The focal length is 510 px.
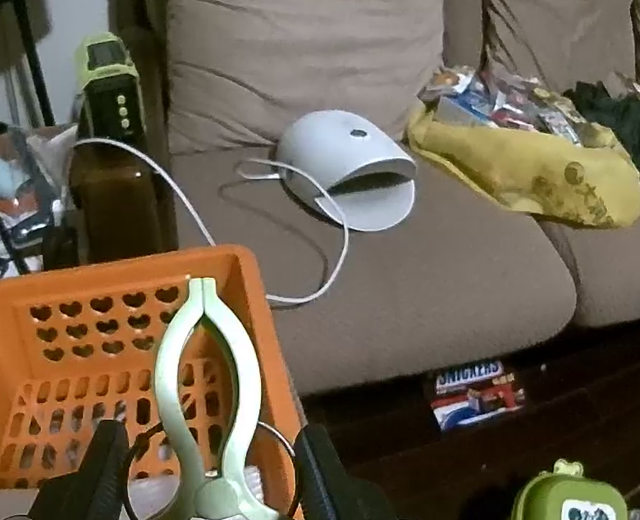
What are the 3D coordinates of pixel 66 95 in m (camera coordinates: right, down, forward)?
(-0.579, -0.407, 1.047)

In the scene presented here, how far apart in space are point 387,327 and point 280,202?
0.782 ft

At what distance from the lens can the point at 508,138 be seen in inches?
29.96

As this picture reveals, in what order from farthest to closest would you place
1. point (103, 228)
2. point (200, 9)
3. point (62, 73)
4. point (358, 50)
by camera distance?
point (62, 73), point (358, 50), point (200, 9), point (103, 228)

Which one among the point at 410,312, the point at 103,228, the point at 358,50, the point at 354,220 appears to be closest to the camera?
the point at 103,228

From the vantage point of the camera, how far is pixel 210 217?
26.30 inches

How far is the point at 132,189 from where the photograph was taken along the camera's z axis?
0.45 metres

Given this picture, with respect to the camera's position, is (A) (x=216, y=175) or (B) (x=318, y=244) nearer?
(B) (x=318, y=244)

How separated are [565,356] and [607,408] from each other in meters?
0.16

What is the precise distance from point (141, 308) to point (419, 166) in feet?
1.90

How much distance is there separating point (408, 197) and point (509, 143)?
21.6 centimetres

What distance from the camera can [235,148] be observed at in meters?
0.81

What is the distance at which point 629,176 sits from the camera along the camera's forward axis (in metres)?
0.71

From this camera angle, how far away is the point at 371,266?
2.072 feet

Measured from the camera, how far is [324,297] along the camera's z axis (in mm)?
588

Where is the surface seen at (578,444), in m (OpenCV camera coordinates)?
(0.555, 0.355, 0.899)

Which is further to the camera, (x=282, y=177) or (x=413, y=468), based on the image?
(x=413, y=468)

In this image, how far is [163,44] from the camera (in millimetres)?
814

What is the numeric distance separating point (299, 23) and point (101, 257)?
0.54m

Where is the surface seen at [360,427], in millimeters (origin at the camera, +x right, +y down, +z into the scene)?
(82, 303, 890)

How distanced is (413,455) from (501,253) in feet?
1.31

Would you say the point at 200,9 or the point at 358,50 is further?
the point at 358,50

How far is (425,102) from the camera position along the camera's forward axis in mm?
889
